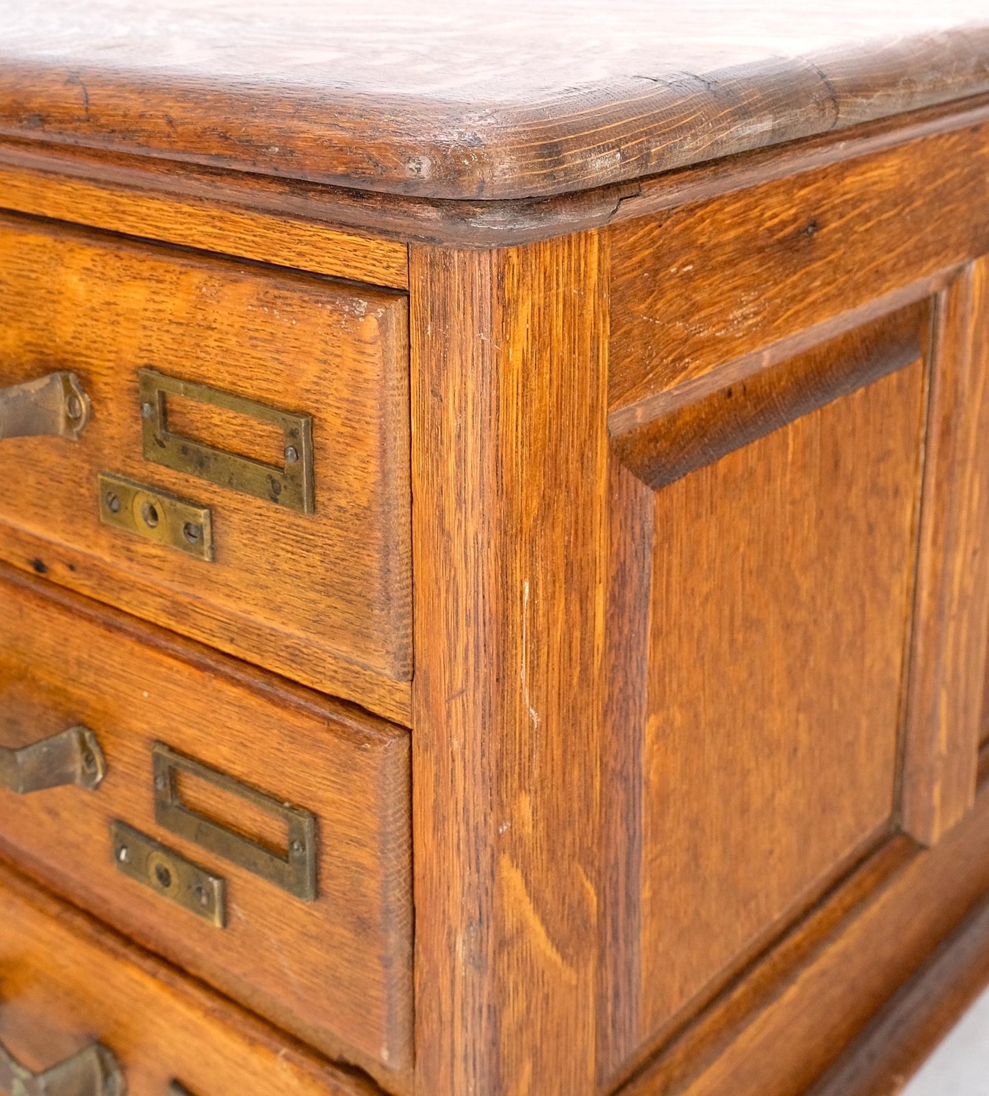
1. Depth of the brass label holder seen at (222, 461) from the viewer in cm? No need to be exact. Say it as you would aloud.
Seventy-five centimetres.
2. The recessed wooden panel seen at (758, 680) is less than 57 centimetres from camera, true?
No.
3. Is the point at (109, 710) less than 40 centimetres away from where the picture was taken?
No.
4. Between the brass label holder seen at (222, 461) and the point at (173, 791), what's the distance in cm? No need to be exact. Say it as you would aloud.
Fifteen centimetres.
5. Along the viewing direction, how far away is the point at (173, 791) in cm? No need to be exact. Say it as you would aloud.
Eighty-three centimetres.
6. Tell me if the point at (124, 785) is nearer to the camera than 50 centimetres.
No.
